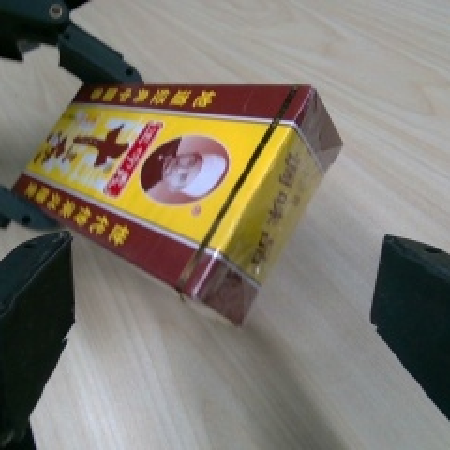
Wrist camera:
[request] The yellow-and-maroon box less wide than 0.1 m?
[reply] Yes.
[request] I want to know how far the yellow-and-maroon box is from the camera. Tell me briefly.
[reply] It's about 0.113 m away.
